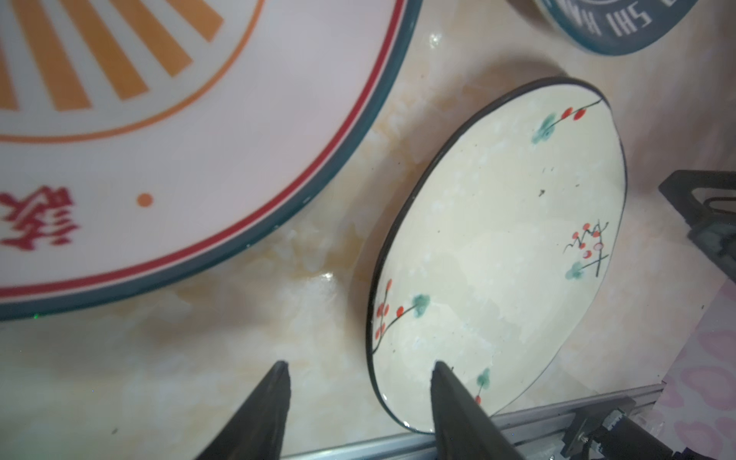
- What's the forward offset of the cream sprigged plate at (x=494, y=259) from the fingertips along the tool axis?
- Still 0.068 m.
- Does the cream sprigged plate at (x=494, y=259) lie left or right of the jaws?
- For the cream sprigged plate at (x=494, y=259), it's right.
